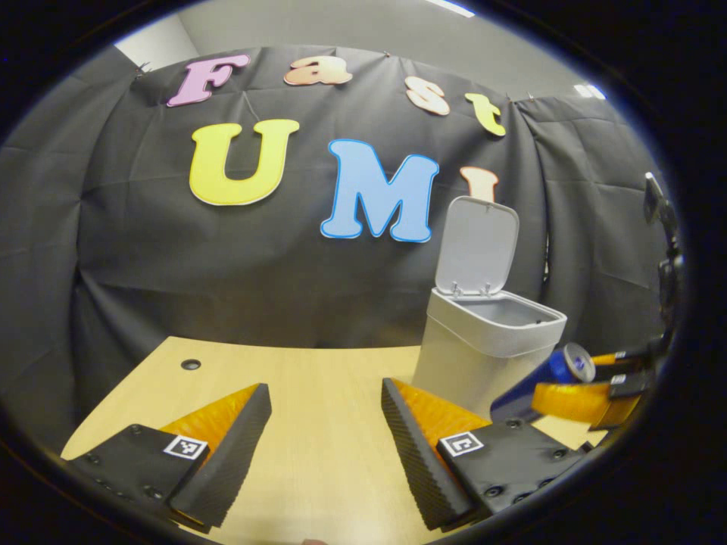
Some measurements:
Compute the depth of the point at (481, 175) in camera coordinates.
About 29 inches
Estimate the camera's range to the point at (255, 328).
About 25 inches
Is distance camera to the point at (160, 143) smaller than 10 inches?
No
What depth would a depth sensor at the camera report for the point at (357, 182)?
About 24 inches
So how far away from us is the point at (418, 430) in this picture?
About 3 inches
